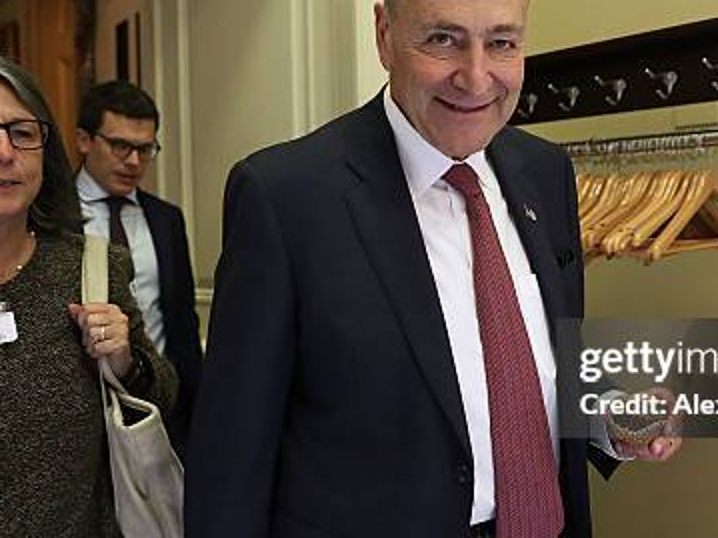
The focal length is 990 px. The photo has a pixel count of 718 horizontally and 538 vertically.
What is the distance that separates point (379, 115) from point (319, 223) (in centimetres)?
19

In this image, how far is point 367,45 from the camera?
2.51 metres

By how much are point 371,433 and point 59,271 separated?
1.87ft

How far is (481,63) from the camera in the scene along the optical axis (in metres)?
1.11

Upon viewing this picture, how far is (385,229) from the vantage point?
1.18 meters

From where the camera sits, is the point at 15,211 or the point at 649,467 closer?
the point at 15,211

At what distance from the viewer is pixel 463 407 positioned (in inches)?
44.9

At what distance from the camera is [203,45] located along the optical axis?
10.2 feet

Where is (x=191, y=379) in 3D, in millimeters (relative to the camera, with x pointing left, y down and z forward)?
(422, 278, 2556)

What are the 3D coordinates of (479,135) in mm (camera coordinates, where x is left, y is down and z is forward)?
(-144, -160, 1171)

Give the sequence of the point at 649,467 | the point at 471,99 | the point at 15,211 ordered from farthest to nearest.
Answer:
the point at 649,467 > the point at 15,211 > the point at 471,99

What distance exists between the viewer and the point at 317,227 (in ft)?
3.81

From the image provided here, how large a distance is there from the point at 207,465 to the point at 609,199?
3.63 ft

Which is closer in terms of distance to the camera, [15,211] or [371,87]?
[15,211]

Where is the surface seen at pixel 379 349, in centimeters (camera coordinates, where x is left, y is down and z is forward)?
(-2, 9, 113)

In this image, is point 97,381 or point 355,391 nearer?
point 355,391

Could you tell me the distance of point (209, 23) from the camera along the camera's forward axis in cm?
308

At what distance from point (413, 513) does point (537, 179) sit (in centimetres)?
51

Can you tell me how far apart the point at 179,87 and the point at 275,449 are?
2203 mm

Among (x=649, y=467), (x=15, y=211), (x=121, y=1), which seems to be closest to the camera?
(x=15, y=211)

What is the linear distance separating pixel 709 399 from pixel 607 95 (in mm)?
1102

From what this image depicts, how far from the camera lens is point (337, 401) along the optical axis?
116 cm

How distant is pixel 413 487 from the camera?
1.15 metres
